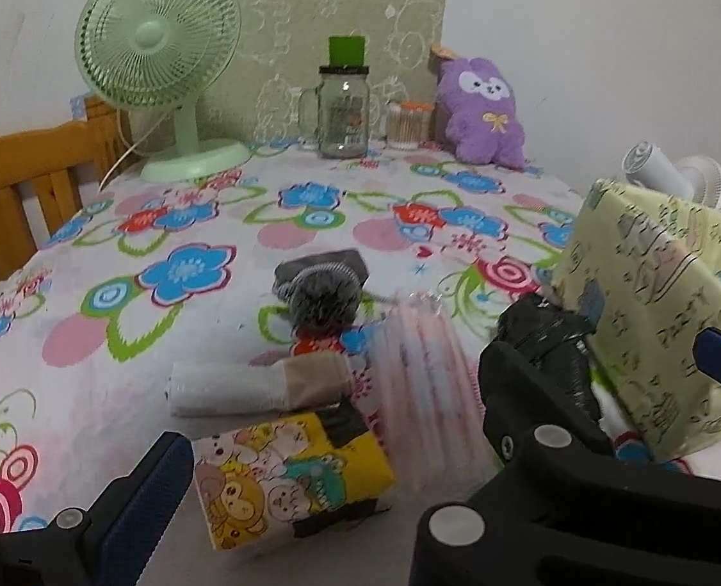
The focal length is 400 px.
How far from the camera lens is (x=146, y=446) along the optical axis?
165mm

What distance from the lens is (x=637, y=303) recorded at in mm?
179

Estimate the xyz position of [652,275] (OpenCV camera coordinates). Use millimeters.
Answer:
(153, -13, 166)

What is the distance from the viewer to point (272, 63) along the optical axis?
589 mm

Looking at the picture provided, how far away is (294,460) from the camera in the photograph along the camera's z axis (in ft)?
0.46

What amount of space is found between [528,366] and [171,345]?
0.692 feet

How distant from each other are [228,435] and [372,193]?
349 millimetres

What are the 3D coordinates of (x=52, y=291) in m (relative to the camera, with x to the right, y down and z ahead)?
(-0.275, -0.007, 0.274)

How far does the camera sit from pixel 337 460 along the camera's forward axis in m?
0.14

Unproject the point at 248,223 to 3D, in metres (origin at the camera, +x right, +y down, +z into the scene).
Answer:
(-0.109, -0.069, 0.373)

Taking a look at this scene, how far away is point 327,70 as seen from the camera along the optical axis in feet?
1.63

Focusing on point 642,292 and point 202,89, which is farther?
point 202,89

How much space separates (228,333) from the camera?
0.780 feet

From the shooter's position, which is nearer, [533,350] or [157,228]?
[533,350]

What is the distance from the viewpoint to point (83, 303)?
0.855 ft

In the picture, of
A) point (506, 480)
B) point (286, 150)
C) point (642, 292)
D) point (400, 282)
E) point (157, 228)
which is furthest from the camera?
point (286, 150)

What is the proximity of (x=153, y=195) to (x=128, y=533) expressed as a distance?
48.2 cm

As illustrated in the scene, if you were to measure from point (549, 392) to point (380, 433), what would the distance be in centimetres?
11.7

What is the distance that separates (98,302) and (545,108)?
821mm

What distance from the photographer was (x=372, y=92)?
2.123 feet

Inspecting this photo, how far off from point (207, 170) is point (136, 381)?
391 millimetres

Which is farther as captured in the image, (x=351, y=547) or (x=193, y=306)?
(x=193, y=306)

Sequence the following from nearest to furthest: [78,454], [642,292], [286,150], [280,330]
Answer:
[78,454], [642,292], [280,330], [286,150]
